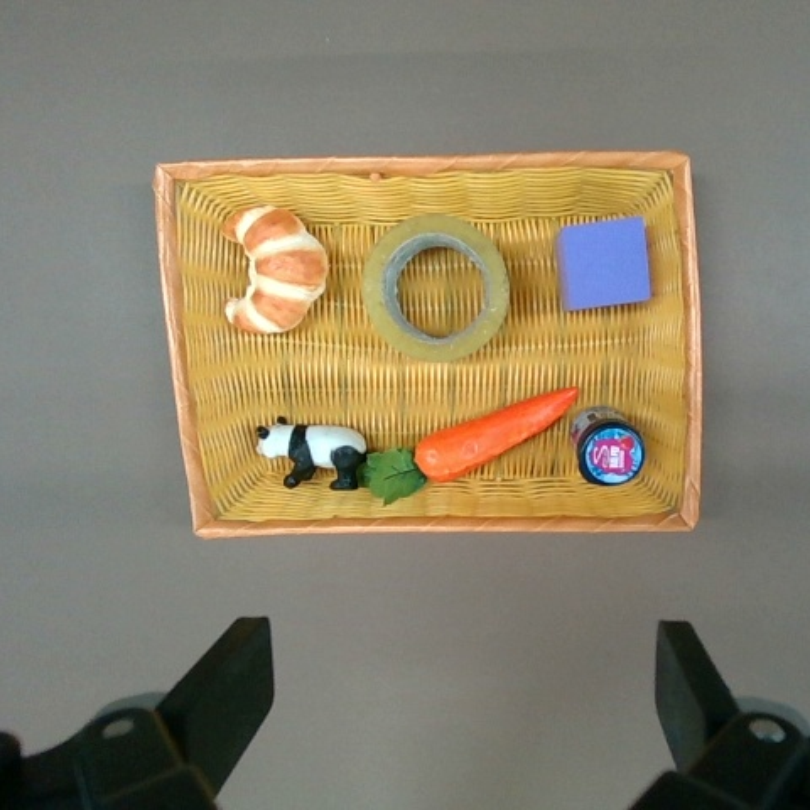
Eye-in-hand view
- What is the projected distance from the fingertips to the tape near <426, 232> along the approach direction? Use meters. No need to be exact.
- 0.34 m
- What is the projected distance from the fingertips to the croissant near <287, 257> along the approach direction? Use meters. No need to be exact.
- 0.34 m
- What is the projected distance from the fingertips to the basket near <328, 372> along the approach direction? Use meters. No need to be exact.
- 0.39 m
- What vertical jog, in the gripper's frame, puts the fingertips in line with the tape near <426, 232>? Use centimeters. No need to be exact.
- Up 17 cm
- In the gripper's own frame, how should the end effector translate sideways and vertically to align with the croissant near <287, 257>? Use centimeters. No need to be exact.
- Left 15 cm, then up 15 cm
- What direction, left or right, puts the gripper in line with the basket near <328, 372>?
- Left
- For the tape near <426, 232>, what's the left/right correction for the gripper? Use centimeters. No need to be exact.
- Left 5 cm
